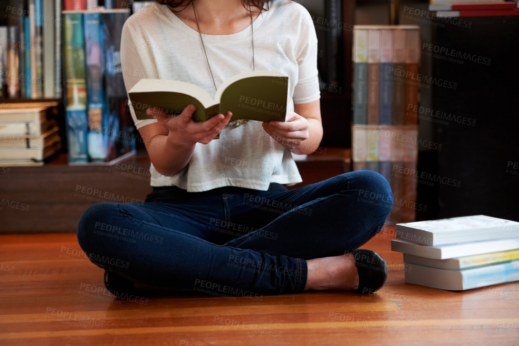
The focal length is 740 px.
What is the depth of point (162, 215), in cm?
141.1
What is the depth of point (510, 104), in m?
1.868
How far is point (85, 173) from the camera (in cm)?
204.0
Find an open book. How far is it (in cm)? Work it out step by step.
Pixel: (228, 97)
Edge pixels: (129, 98), (287, 97)
Apparent size = sqrt((287 - 129)^2 + (98 - 97)^2) = 158 px
Actual size: about 27.0 cm
Distance = focal length * actual size / apparent size = 740 * 27.0 / 158 = 126.5 cm
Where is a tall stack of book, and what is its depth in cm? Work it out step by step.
Pixel: (387, 109)
Edge pixels: (381, 25), (395, 221)
Apparent size = sqrt((395 - 381)^2 + (221 - 25)^2) = 196 px
Actual size: about 54.1 cm
Distance = focal length * actual size / apparent size = 740 * 54.1 / 196 = 204.3 cm
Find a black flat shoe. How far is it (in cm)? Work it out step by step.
Pixel: (369, 270)
Edge pixels: (364, 249), (374, 291)
Apparent size = sqrt((374 - 364)^2 + (291 - 249)^2) = 43 px
Actual size: about 8.3 cm
Distance = focal length * actual size / apparent size = 740 * 8.3 / 43 = 142.8 cm
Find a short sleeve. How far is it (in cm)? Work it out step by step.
Pixel: (135, 65)
Edge pixels: (129, 18), (142, 126)
Apparent size = sqrt((142 - 129)^2 + (126 - 18)^2) = 109 px
Actual size: about 22.4 cm
Distance = focal length * actual size / apparent size = 740 * 22.4 / 109 = 152.1 cm
